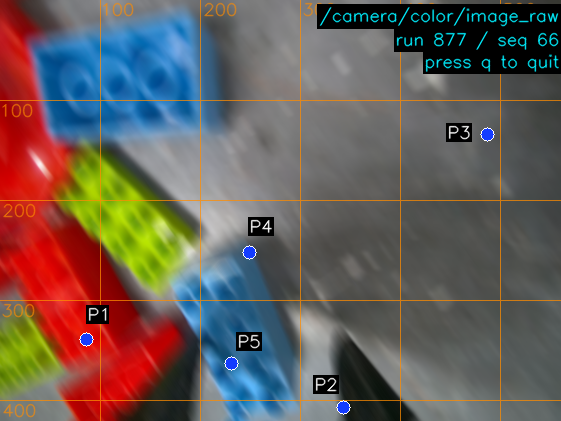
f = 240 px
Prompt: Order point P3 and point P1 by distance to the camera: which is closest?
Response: point P3

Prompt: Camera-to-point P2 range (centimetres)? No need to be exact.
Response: 9 centimeters

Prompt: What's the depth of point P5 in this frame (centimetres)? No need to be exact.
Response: 10 centimeters

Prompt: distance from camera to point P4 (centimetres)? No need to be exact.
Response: 11 centimeters

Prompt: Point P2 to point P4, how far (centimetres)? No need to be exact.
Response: 6 centimeters

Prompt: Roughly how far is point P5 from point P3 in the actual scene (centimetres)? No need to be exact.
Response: 13 centimeters

